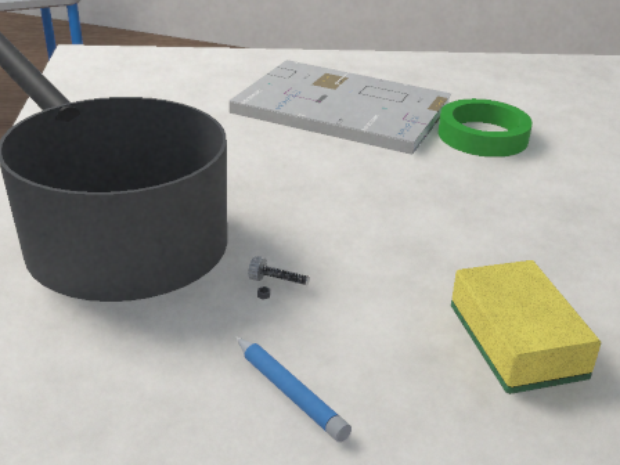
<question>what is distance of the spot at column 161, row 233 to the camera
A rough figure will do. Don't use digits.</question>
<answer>Fifty-eight centimetres.</answer>
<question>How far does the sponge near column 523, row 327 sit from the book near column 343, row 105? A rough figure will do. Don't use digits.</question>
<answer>Forty-three centimetres.</answer>
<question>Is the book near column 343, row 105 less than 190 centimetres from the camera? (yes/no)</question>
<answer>Yes.</answer>
